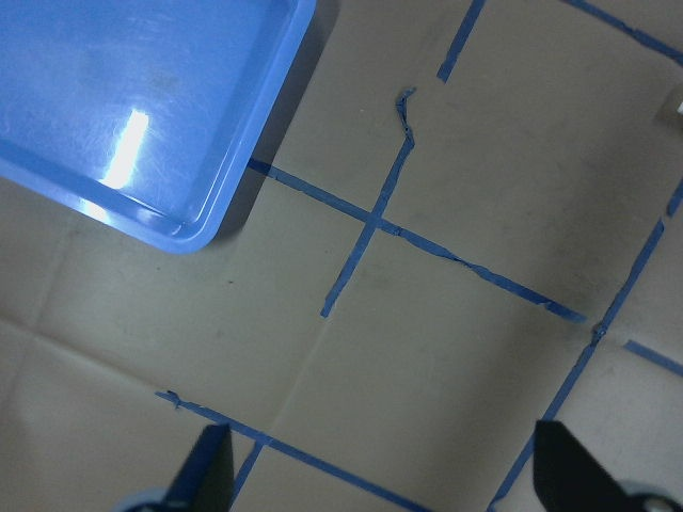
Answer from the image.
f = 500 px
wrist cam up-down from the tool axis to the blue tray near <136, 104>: 6.3 inches up.
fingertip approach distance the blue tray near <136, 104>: 11.6 inches.
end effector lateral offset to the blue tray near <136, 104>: 7.7 inches to the left.
